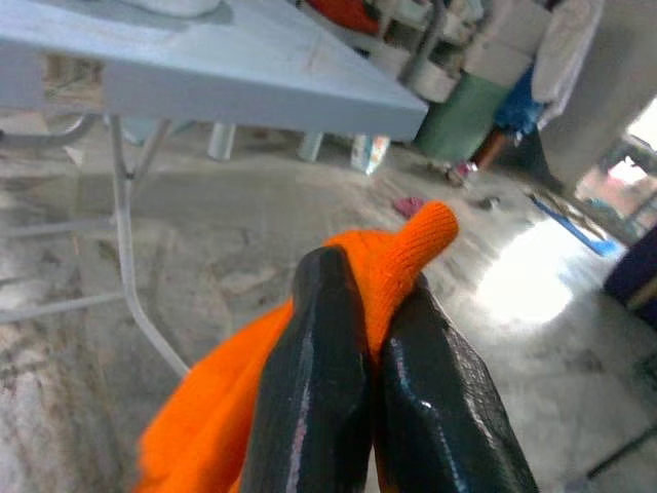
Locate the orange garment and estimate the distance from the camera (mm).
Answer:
(411, 241), 71 mm

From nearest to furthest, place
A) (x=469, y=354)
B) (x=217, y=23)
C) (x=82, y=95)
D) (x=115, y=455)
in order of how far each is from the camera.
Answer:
(x=469, y=354)
(x=82, y=95)
(x=217, y=23)
(x=115, y=455)

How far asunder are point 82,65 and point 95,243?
2.960ft

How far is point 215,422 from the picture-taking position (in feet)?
0.269

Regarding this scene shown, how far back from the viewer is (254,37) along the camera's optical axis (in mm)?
481

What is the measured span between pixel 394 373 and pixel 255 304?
1.105 meters

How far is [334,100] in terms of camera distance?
16.84 inches

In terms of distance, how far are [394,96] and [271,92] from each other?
18.8 cm

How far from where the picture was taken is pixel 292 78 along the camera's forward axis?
41.6 centimetres

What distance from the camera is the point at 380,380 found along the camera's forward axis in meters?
0.062

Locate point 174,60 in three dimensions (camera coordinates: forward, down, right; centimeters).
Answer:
(33.5, -14.9, -12.5)

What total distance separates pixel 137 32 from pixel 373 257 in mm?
368

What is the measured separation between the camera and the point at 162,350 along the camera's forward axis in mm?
871

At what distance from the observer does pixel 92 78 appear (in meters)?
0.293

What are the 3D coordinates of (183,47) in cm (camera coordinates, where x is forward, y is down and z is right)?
(36.5, -17.3, -12.9)

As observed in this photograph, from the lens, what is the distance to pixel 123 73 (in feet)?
0.994

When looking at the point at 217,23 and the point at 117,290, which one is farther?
the point at 117,290

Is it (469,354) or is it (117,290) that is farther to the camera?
(117,290)
